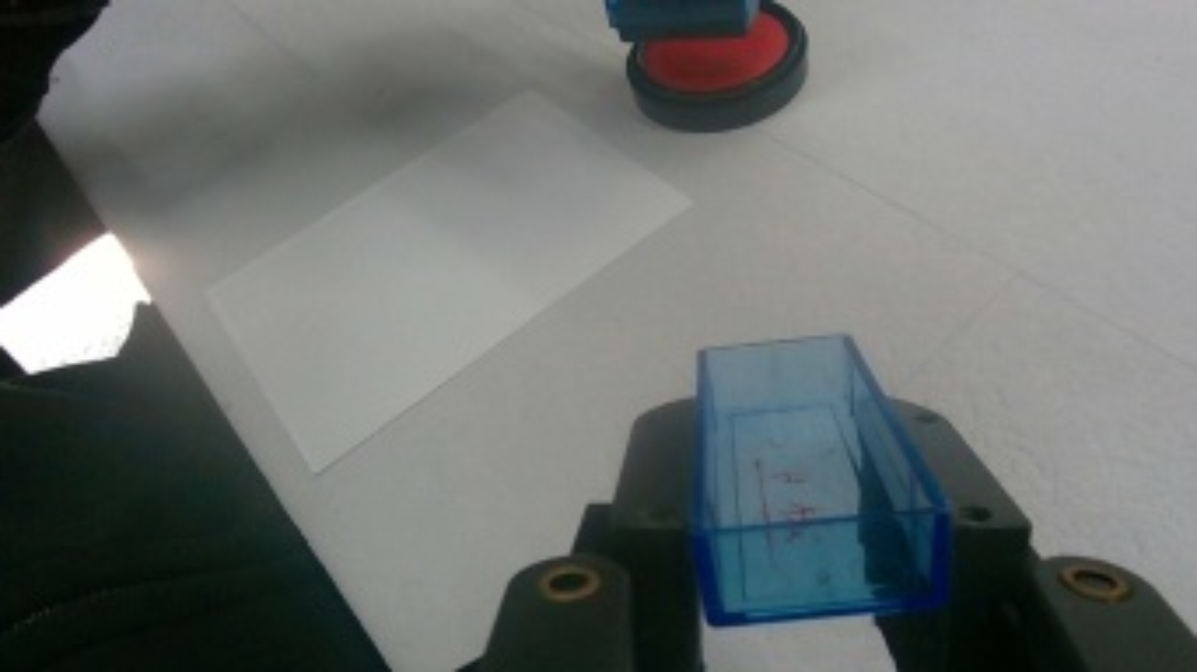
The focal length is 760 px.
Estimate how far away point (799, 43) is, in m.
0.278
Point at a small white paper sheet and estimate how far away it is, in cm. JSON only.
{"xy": [390, 292], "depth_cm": 26.0}
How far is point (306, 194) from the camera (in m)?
0.296
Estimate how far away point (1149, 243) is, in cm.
22.1
